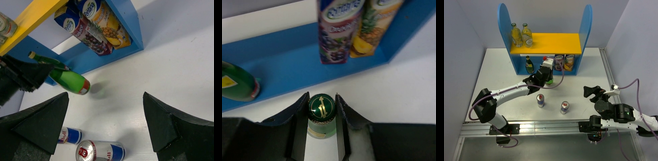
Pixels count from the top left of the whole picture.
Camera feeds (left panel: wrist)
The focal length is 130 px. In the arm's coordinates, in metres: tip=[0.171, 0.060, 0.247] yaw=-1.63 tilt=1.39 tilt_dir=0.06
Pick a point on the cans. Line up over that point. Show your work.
Cans: at (100, 151)
Going straight down, the gripper lands at: (162, 124)
Error right in the picture ≈ -0.107 m
Error up in the picture ≈ -0.060 m
Picture right, in the arm's axes = (cos(yaw), sin(yaw)) = (cos(-1.63), sin(-1.63)) = (-0.059, -0.998)
Picture up, in the arm's axes = (-sin(yaw), cos(yaw)) = (0.998, -0.059)
Move = error right × picture right + error up × picture up = -0.107 × (-0.059, -0.998) + (-0.060) × (0.998, -0.059) = (-0.054, 0.110) m
New position = tip + move = (0.171, 0.060) + (-0.054, 0.110) = (0.117, 0.170) m
Length of the move = √((-0.054)² + 0.110²) = 0.123 m
Lined up before the move (within 0.02 m)? 0.123 ≥ 0.02, so no
